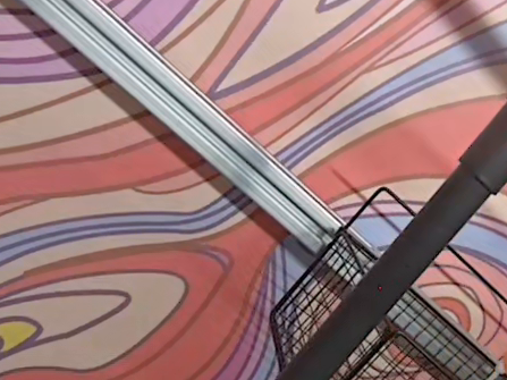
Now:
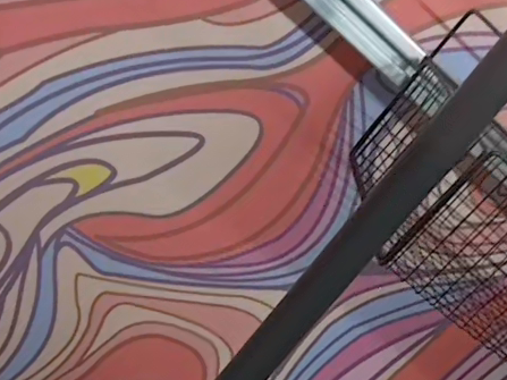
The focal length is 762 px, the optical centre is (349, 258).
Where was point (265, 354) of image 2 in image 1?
out of view
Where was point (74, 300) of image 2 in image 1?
out of view
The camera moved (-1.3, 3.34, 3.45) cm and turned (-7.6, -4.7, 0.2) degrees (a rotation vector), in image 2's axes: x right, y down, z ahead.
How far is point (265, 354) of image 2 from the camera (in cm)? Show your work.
Same point in image 1: out of view, so can't triangulate
Depth by eye: about 40.9 cm
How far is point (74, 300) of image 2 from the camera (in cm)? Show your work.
Same point in image 1: out of view, so can't triangulate
Depth by eye: about 62.3 cm
